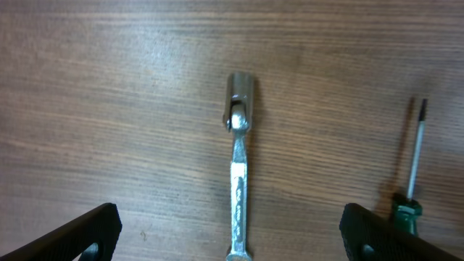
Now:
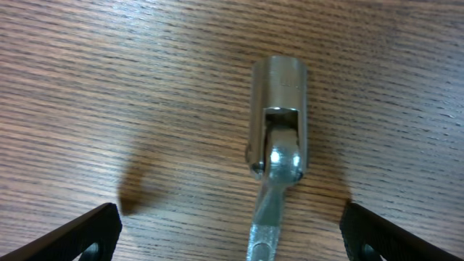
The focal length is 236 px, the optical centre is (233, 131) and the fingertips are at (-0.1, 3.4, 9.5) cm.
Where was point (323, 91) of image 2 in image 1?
[267, 91]
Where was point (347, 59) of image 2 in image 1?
[277, 73]
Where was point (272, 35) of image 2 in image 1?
[236, 63]
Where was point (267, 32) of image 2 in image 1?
[234, 62]
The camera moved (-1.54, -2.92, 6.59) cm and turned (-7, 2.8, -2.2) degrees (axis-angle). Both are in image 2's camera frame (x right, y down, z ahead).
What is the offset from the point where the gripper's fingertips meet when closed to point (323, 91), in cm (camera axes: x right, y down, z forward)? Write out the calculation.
Match in image 1: (267, 91)
Lens distortion: small
With the camera's turn undone = (267, 91) rotated by (7, -2.8, 2.2) degrees = (258, 62)
Disparity in x = 258 − 323 = -65 px
Pixels from centre = 258 − 233 = 25 px
Depth = (focal length × move right − pixels from centre × move ahead) ÷ disparity = (236 × (-1.54) − 25 × 6.59) ÷ (-65) = (-363.44 − 164.75) ÷ (-65) = -528.19 ÷ (-65) = 8.1 cm
Right of the camera = (x − centre x) × depth ÷ focal length = (323 − 233) × 8.1 ÷ 236 = 3.1 cm
Down from the camera = (y − centre y) × depth ÷ focal length = (91 − 131) × 8.1 ÷ 236 = -1.4 cm
Offset = (right, down, depth) − fingertips = (3.1, -1.4, 8.1) − (-0.1, 3.4, 9.5) = (3.2, -4.8, -1.4) cm
Between the fingers? no
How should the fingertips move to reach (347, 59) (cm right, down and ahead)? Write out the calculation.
Match in image 1: (277, 73)
Lens distortion: small
With the camera's turn undone = (277, 73) rotated by (7, -2.8, 2.2) degrees = (269, 44)
Disparity in x = 269 − 347 = -78 px
Pixels from centre = 269 − 233 = 36 px
Depth = (focal length × move right − pixels from centre × move ahead) ÷ disparity = (236 × (-1.54) − 36 × 6.59) ÷ (-78) = (-363.44 − 237.24) ÷ (-78) = -600.68 ÷ (-78) = 7.7 cm
Right of the camera = (x − centre x) × depth ÷ focal length = (347 − 233) × 7.7 ÷ 236 = 3.7 cm
Down from the camera = (y − centre y) × depth ÷ focal length = (59 − 131) × 7.7 ÷ 236 = -2.3 cm
Offset = (right, down, depth) − fingertips = (3.7, -2.3, 7.7) − (-0.1, 3.4, 9.5) = (3.8, -5.7, -1.8) cm
Between the fingers? no
